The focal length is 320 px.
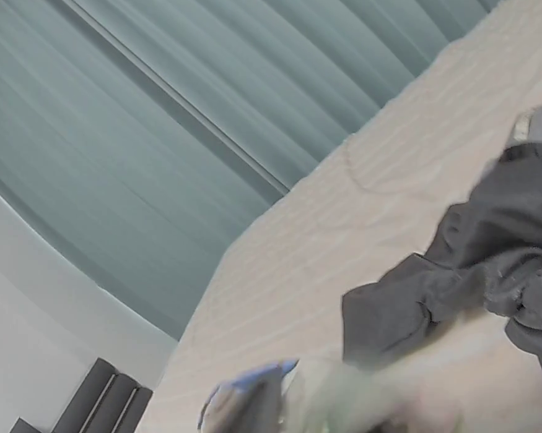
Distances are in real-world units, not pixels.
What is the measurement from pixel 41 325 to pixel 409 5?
2890mm

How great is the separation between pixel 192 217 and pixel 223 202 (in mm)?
223

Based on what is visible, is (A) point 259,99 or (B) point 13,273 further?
(B) point 13,273

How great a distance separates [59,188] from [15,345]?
1210mm

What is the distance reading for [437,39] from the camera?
1.049m

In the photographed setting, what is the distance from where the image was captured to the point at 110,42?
1.330m

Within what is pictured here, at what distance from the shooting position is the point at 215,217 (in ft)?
5.634

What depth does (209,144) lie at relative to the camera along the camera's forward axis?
1.502 m

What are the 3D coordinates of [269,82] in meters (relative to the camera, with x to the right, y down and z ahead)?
(-0.012, -0.565, 1.293)

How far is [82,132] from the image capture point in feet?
5.326

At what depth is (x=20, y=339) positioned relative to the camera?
1935 millimetres

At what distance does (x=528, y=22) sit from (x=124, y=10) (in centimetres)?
153.4

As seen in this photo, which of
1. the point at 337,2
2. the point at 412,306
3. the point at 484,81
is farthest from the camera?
the point at 337,2

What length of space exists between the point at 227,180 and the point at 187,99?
435 mm

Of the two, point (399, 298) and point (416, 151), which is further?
point (416, 151)

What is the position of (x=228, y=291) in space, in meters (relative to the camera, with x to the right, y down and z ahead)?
(-0.132, 0.233, 0.982)

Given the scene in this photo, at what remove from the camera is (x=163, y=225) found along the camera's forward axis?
72.33 inches

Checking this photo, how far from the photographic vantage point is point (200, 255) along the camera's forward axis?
1.892 meters

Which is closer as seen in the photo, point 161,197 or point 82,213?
point 161,197

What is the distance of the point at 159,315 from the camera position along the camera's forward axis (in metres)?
2.334

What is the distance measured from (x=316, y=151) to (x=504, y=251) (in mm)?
1265

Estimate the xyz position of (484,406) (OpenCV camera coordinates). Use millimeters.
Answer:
(155, 142, 186)

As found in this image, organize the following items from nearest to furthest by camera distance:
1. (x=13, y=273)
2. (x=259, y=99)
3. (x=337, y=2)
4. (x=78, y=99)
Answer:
(x=337, y=2), (x=259, y=99), (x=78, y=99), (x=13, y=273)
